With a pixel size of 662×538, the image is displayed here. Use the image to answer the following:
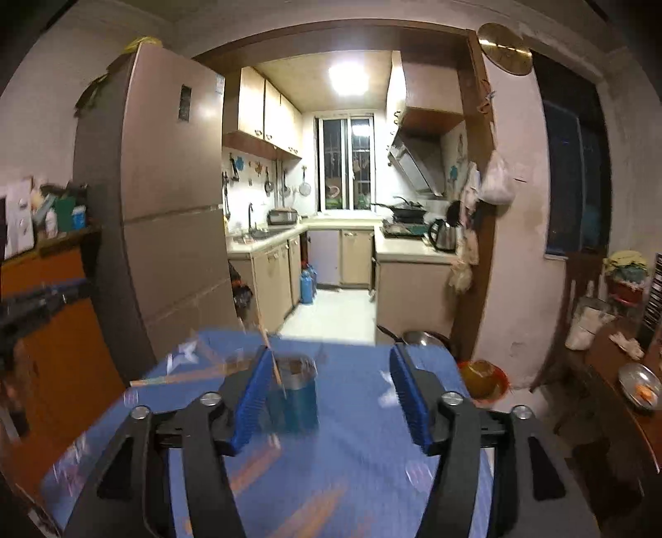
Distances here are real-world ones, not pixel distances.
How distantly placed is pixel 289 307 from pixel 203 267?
140.5 cm

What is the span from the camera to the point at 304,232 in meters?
2.937

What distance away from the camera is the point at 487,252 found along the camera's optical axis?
42.60 inches

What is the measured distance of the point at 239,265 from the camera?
1.609m

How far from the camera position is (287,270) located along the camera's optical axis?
7.481 ft

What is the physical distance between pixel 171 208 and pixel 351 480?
3.182 ft

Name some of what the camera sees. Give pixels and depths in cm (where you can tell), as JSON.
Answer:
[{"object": "cluttered side table", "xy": [601, 353]}, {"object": "tall fridge", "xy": [173, 207], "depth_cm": 79.5}, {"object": "orange bowl", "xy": [482, 376], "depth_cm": 102.5}, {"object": "orange cabinet", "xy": [49, 351]}, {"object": "metal pan", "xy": [418, 337], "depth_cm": 146.3}, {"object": "cloth", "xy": [356, 455], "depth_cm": 34.7}]

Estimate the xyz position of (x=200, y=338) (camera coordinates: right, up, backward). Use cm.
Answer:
(-40.3, -17.5, -70.7)

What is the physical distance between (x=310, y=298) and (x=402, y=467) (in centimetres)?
244.3

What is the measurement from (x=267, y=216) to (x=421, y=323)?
2.268 metres

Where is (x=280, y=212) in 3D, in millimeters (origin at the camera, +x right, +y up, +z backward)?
(-592, 834, -2940)

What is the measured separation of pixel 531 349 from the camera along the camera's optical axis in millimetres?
1165

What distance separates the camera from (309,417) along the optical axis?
1.249 feet

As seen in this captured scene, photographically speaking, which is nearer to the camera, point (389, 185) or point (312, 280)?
point (312, 280)

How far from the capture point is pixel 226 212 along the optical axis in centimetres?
214.6

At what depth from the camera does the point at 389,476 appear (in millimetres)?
299

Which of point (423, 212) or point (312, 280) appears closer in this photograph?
point (423, 212)

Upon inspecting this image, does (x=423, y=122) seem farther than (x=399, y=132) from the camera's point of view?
No
